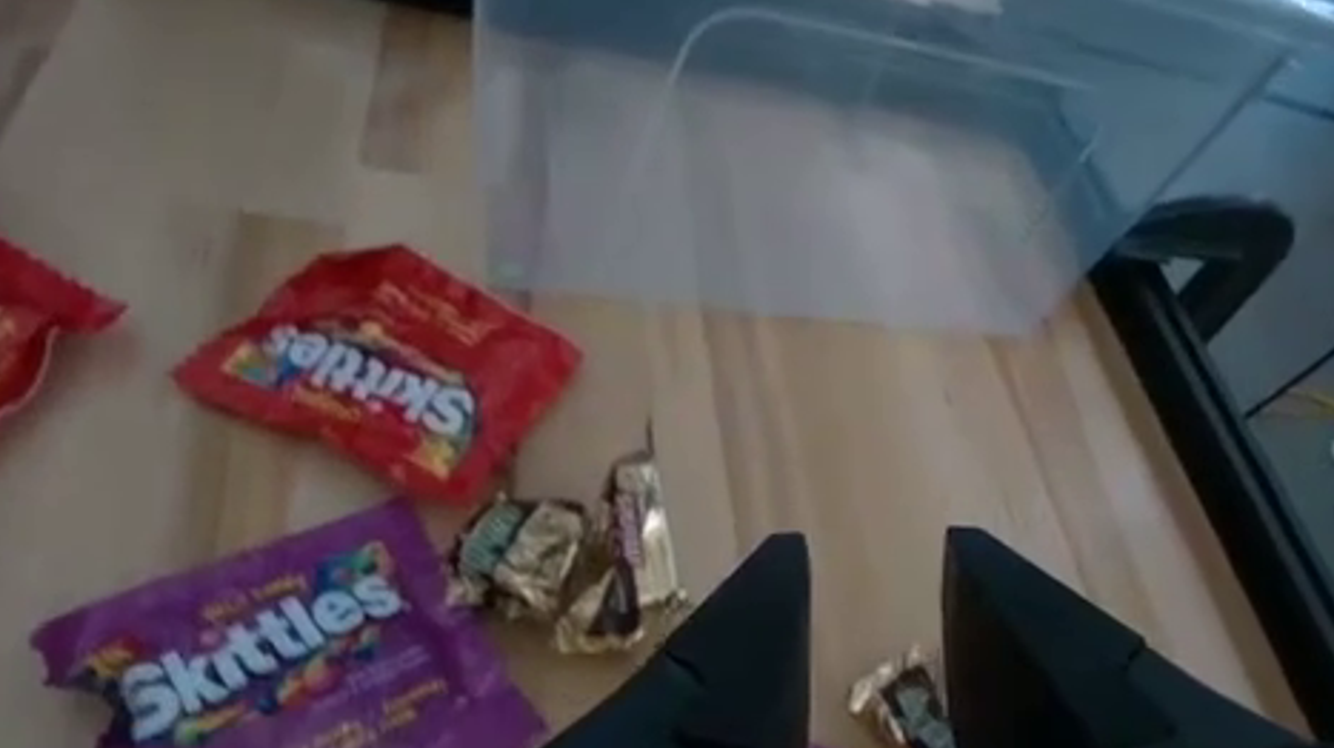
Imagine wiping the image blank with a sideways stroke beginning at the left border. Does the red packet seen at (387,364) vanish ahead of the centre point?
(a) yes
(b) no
a
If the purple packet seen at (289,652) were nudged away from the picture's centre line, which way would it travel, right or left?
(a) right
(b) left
b
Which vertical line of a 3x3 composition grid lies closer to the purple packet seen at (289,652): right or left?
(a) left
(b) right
a
